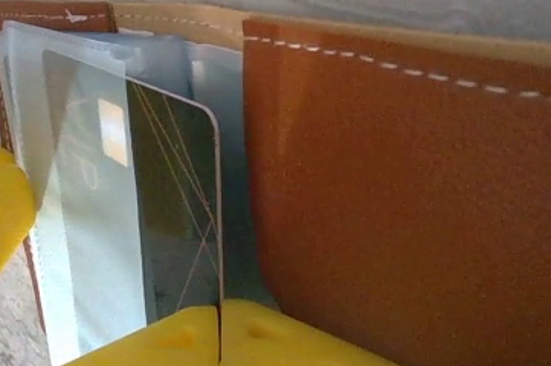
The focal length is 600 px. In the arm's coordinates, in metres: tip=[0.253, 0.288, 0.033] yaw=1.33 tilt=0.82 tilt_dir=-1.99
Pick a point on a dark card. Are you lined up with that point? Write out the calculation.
Dark card: at (176, 200)
Where the gripper would land if it went straight down: (294, 284)
Gap right in the picture ≈ -0.008 m
Gap up in the picture ≈ 0.021 m
Picture right, in the arm's axes = (cos(yaw), sin(yaw)) = (cos(1.33), sin(1.33)) = (0.238, 0.971)
Picture up, in the arm's axes = (-sin(yaw), cos(yaw)) = (-0.971, 0.238)
Move = gap right × picture right + gap up × picture up = -0.008 × (0.238, 0.971) + 0.021 × (-0.971, 0.238) = (-0.022, -0.003) m
New position = tip + move = (0.253, 0.288) + (-0.022, -0.003) = (0.231, 0.285) m
Length of the move = √((-0.022)² + (-0.003)²) = 0.022 m
Lined up (within 0.02 m)? 0.022 ≥ 0.02, so no
